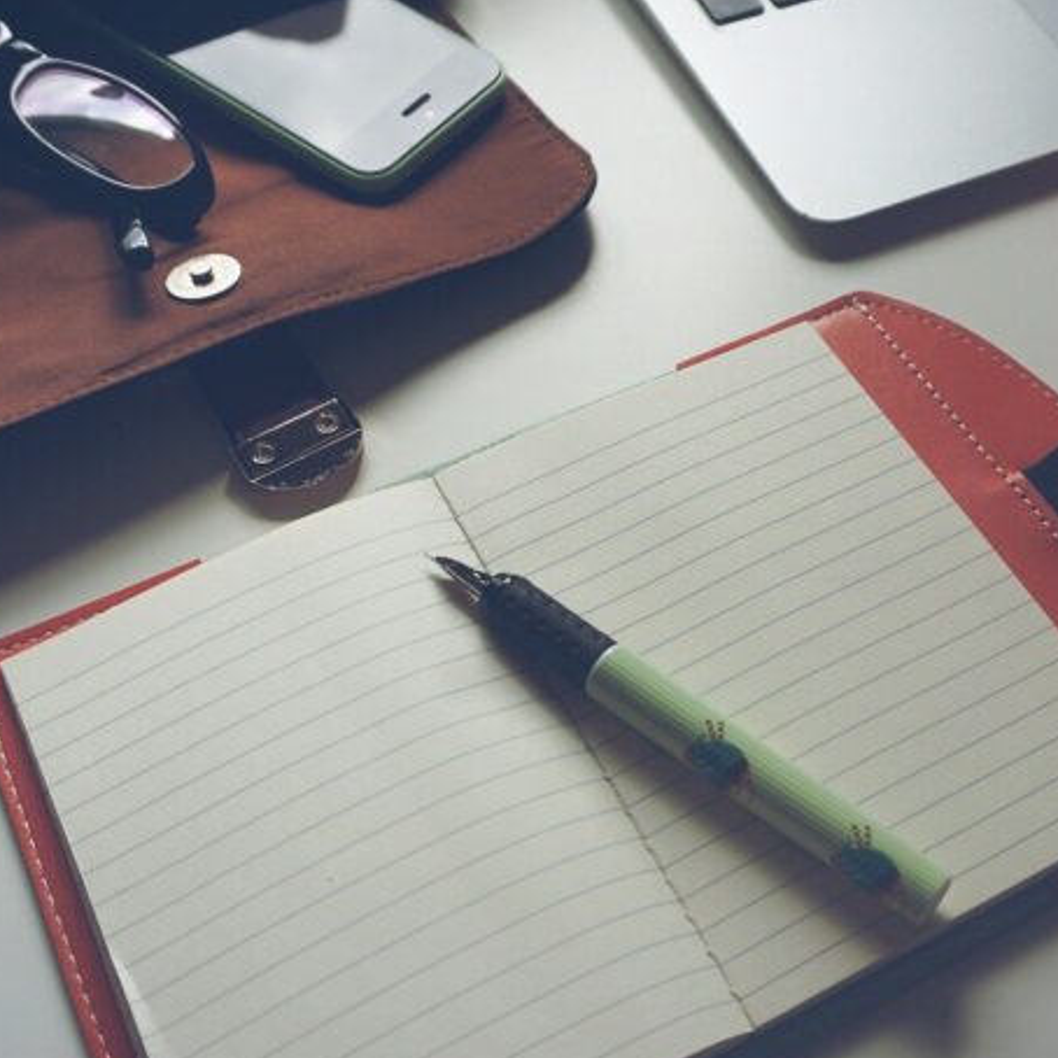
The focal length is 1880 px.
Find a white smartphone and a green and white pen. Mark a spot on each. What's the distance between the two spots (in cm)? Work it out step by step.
White smartphone: pixel (350, 87), depth ≈ 53.1 cm
Green and white pen: pixel (709, 744), depth ≈ 41.5 cm
Gap in the image plane ≈ 19.6 cm
Depth gap = 53.1 - 41.5 = 11.6 cm
Straight-line distance = √(gap in the image plane² + depth gap²) = √(19.6² + 11.6²) = 22.8 cm
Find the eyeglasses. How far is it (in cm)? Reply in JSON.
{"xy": [94, 136], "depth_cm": 51.1}
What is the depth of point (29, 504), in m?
0.48
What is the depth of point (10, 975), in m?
0.41
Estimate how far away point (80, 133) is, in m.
0.51
